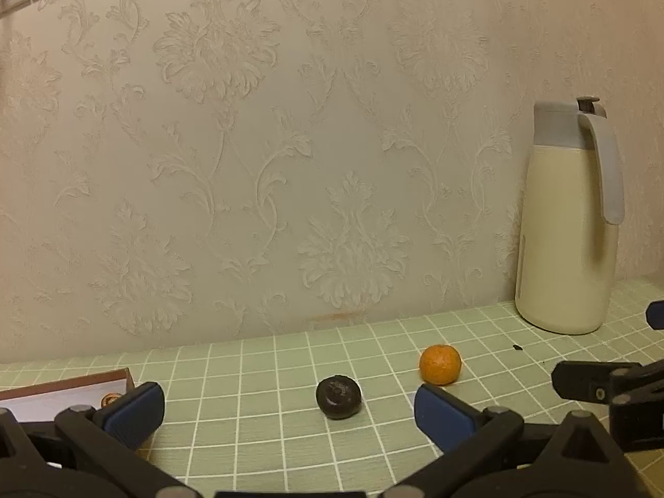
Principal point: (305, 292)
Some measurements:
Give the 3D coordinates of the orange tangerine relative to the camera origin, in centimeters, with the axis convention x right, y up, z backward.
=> [13.4, -6.4, -33.1]
